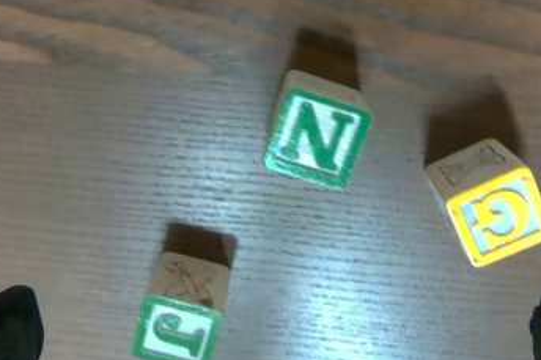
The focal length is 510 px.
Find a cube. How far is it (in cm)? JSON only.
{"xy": [483, 181], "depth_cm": 17.2}
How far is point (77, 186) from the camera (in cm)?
20.6
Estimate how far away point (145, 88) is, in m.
0.194
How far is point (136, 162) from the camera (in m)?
0.203
